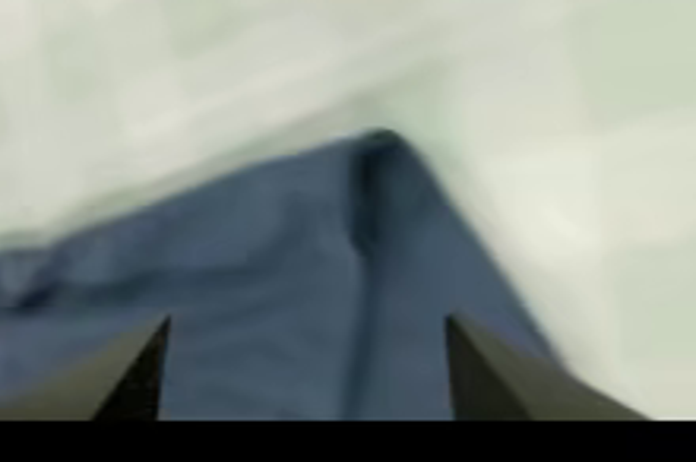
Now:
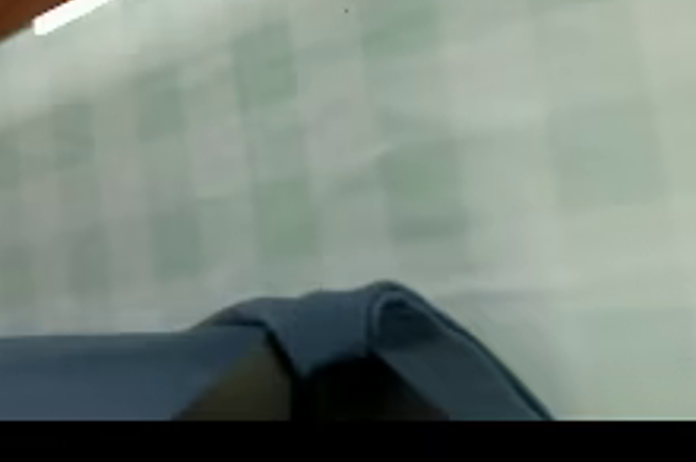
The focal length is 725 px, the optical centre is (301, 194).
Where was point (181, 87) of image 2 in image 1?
out of view
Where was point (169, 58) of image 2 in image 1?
out of view
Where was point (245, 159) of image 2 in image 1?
[33, 9]
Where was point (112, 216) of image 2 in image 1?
out of view
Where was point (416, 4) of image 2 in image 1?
out of view
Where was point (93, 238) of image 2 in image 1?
out of view
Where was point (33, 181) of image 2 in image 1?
out of view
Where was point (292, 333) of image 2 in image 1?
on the gripper
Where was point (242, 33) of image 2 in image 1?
out of view
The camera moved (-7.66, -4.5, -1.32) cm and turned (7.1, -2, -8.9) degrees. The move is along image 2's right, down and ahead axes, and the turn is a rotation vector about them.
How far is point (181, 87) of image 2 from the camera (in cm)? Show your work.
In image 1: out of view, so can't triangulate
Depth by eye ~ 40.3 cm
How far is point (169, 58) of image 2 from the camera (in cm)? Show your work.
In image 1: out of view, so can't triangulate
Depth by eye ~ 40.8 cm
